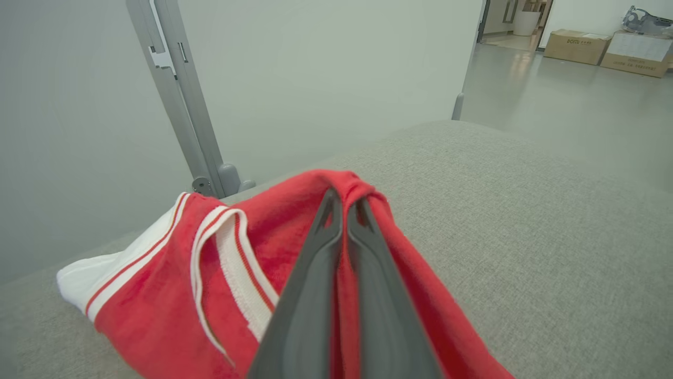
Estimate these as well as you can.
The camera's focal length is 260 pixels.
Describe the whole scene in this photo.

A dark two-fingered gripper is pinching a piece of red fabric with white trim over a grey, fabric-like surface. Behind it are a pale panel and a grey metal post. Further back, cardboard boxes sit on a shiny floor near a wall.

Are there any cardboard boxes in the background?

Yes, at the upper right.

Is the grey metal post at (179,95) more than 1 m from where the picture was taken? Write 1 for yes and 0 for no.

0

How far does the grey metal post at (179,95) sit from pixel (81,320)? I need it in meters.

0.421 m

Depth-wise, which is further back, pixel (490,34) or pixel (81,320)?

Pixel (490,34)

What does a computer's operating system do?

It manages the computer's hardware and lets other programs run.

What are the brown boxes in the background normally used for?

Storing or shipping things.

